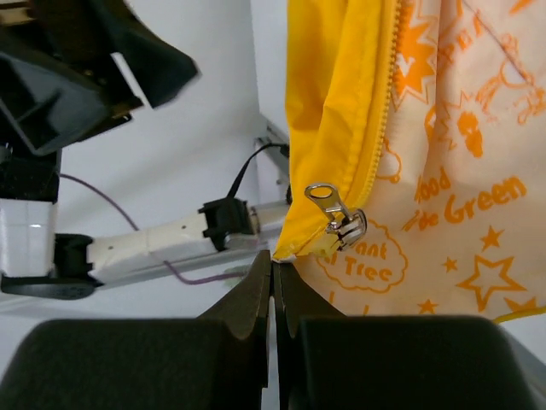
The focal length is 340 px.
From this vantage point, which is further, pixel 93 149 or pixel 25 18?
pixel 93 149

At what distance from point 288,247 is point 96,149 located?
0.804 meters

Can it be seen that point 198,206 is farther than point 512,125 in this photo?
Yes

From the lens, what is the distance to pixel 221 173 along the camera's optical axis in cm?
91.5

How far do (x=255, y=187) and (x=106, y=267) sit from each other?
510 mm

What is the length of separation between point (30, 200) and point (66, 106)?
9.16 inches

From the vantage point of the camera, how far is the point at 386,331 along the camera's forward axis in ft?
0.108

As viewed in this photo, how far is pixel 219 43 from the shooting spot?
0.765m

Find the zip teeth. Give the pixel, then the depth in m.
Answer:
[381,132], 0.159 m

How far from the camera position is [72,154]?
0.783 metres

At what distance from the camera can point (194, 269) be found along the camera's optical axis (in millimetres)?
600

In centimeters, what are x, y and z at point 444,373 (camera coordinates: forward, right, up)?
(3.0, 1.5, -1.5)

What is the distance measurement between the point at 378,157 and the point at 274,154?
0.549m

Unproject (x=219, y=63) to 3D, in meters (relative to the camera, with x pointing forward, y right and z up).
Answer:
(0.784, -0.140, 0.341)

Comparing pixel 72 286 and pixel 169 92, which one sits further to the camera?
pixel 72 286

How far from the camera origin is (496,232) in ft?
0.520

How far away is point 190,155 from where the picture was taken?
868mm

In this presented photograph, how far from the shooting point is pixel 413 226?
0.174 meters
